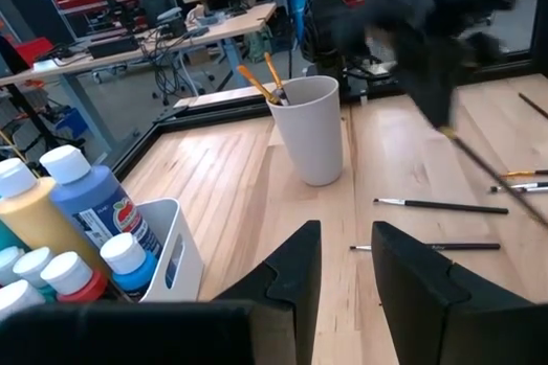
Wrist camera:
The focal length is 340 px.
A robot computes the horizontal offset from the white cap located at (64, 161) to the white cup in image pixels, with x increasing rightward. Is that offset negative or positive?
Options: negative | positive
positive
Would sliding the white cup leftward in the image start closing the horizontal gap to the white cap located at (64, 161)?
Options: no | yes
yes
